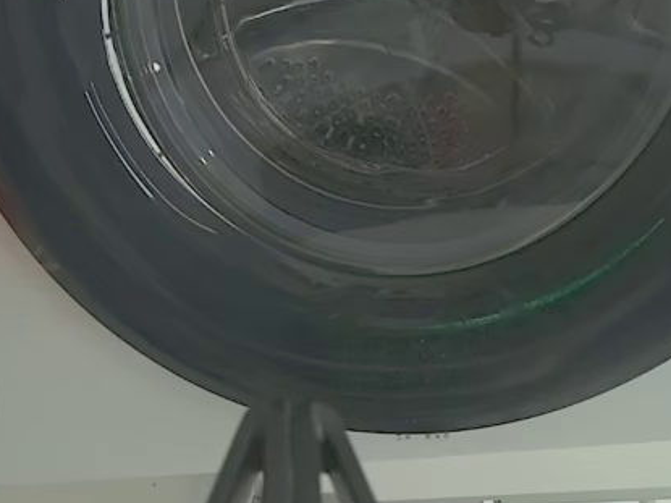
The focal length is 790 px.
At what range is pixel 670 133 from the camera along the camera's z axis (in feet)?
1.41

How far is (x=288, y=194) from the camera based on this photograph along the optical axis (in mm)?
470

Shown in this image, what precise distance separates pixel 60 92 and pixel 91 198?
0.06m

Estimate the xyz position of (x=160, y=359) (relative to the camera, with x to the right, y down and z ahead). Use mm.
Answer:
(-104, 65, 466)

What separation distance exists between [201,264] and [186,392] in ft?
0.41

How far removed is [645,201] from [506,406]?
13.1 cm

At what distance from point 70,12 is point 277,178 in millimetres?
143

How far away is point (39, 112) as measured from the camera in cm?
41.3

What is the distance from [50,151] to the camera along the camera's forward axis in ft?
1.38

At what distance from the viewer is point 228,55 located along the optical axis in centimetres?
45.3

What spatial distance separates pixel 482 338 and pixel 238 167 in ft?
0.56

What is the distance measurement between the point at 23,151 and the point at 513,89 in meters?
0.27

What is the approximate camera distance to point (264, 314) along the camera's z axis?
457 mm

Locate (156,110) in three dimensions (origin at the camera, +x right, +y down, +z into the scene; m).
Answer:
(-0.099, -0.077, 0.440)

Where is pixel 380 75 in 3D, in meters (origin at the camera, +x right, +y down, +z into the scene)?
(0.025, -0.097, 0.456)

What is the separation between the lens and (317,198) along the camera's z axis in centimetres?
47.0

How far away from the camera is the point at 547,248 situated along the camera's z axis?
1.470 feet

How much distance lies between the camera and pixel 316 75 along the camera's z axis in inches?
18.05
